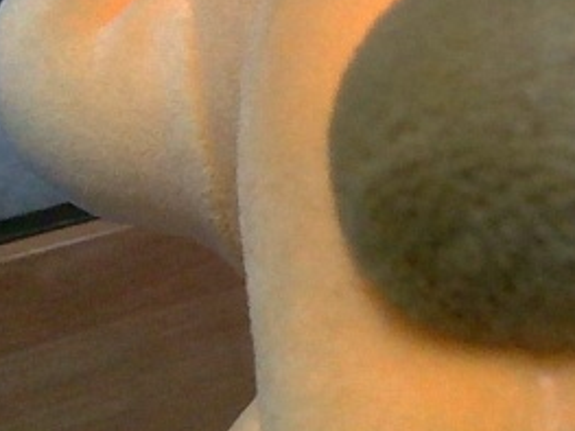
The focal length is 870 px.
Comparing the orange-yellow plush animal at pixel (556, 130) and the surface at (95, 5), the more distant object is the surface at (95, 5).
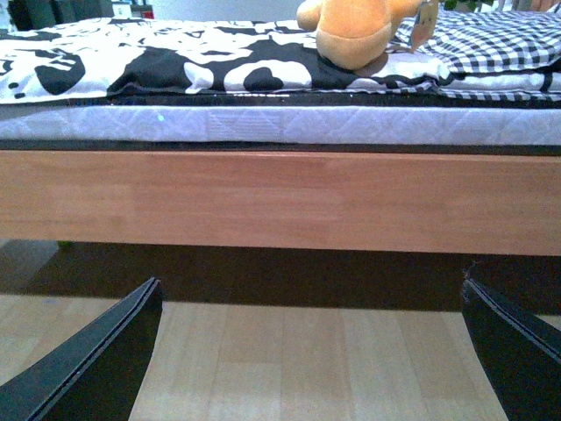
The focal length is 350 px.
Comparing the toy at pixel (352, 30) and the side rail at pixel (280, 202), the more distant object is the side rail.
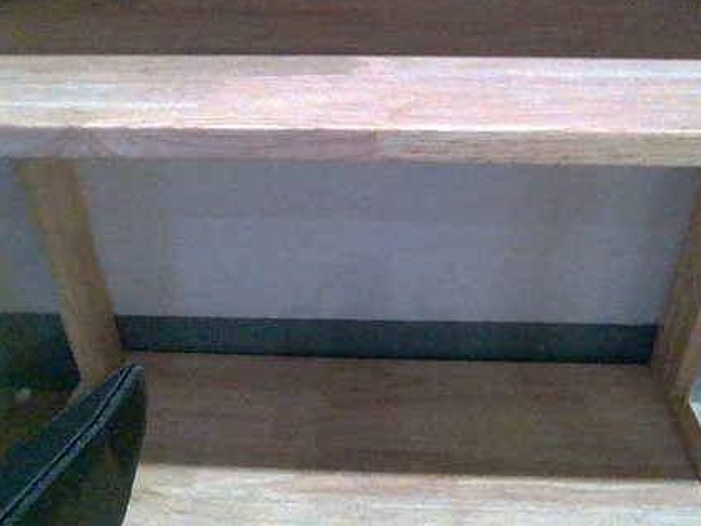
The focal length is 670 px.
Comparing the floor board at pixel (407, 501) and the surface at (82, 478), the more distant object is the floor board at pixel (407, 501).
